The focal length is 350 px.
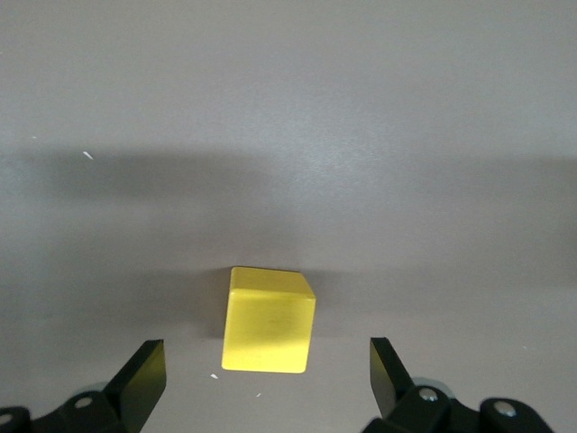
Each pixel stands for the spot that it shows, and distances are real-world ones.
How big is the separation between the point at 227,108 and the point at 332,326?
0.558 feet

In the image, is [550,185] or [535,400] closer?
[550,185]

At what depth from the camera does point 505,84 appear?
0.250m

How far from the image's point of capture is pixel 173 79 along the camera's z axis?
218 millimetres

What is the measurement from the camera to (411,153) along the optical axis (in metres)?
0.247

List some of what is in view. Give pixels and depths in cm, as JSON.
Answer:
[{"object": "yellow block", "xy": [269, 321], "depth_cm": 20.0}]

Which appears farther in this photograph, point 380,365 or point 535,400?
point 535,400

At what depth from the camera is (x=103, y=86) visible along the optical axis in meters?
0.213

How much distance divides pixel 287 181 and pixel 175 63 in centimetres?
10.3

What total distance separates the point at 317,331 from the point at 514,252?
16.6 centimetres

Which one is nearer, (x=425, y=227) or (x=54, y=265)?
(x=54, y=265)

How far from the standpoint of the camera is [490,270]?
27.0cm

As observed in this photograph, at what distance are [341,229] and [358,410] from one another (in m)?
0.146

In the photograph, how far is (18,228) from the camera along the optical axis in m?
0.218

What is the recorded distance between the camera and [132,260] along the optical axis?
9.09 inches

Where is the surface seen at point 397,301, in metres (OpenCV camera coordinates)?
(0.080, 0.063, 0.263)

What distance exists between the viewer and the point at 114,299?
23.3 cm

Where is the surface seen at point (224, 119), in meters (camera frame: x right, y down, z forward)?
(-0.043, -0.064, 0.226)
